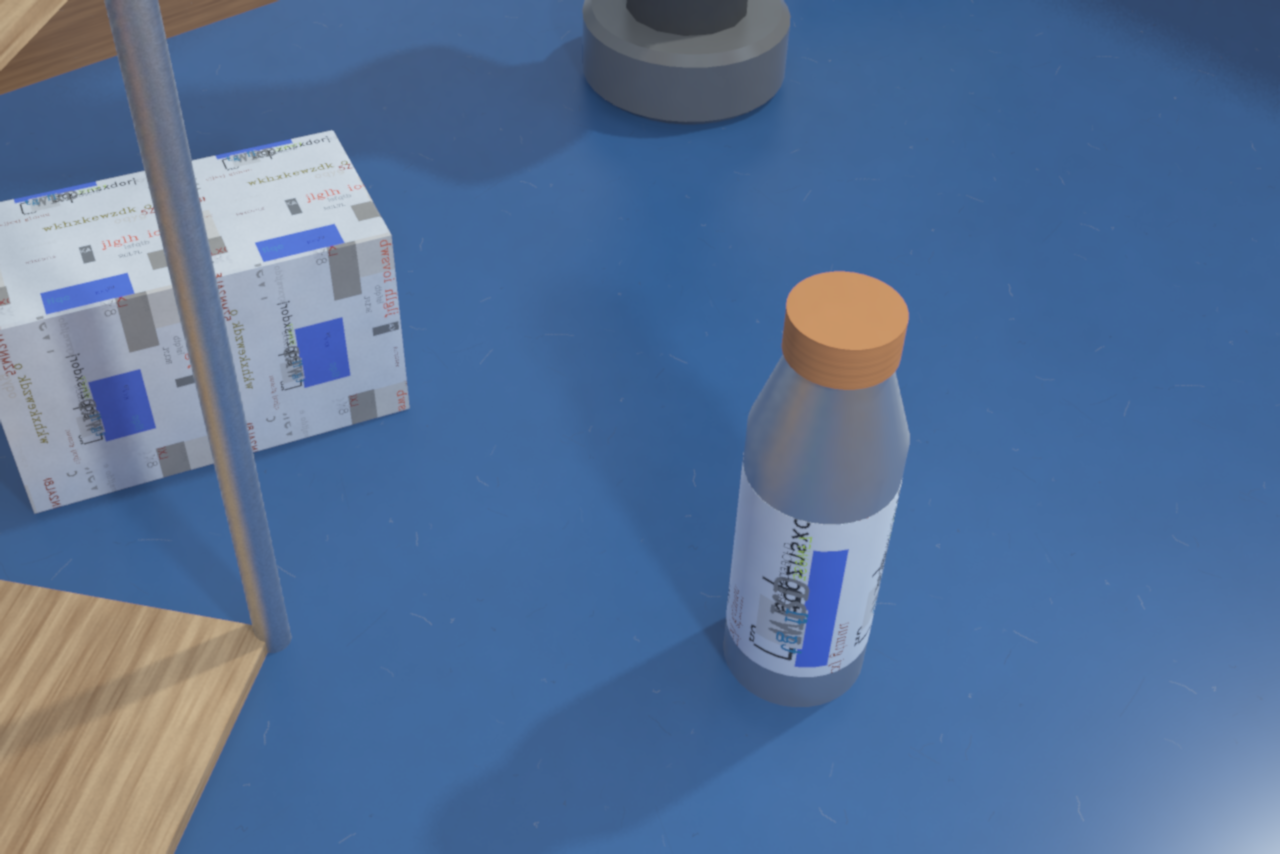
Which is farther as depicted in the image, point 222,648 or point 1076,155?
point 1076,155

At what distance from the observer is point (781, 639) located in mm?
434

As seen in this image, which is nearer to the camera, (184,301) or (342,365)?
(184,301)

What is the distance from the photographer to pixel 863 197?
641 millimetres

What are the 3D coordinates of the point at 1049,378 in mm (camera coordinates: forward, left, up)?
(563, -151, 18)

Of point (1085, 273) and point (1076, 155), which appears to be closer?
point (1085, 273)

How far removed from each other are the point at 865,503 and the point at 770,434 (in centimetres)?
3.1

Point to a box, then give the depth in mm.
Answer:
(123, 336), 469 mm

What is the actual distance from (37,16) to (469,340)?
292 millimetres

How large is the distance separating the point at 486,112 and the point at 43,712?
0.343 metres

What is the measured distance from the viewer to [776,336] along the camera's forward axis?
575 mm

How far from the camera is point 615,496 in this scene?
514 millimetres

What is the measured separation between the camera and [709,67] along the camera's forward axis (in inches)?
25.73

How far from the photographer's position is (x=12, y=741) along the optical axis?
1.416ft

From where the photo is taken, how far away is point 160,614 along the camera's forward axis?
0.466 metres

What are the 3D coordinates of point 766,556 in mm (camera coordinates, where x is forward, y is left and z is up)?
(415, -34, -35)

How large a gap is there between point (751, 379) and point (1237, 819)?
221 millimetres

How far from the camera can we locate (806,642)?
0.432m
